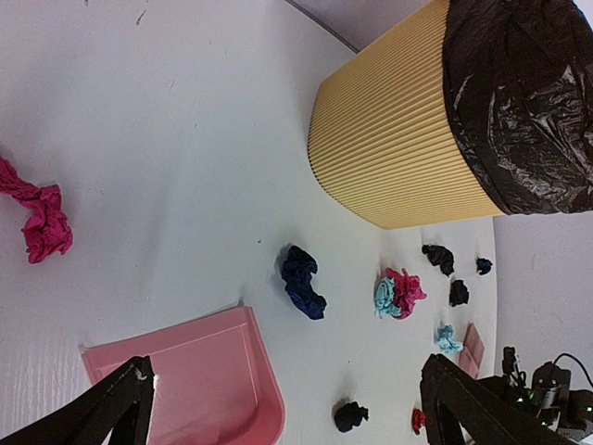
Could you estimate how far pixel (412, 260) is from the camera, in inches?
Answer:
around 18.0 in
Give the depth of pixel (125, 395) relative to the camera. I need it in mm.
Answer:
around 74 mm
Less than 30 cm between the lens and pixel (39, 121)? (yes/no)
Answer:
yes
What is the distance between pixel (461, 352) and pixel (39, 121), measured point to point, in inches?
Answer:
around 28.5 in
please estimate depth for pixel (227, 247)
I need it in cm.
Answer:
around 27.4 cm
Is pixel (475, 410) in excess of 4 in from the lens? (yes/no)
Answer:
no
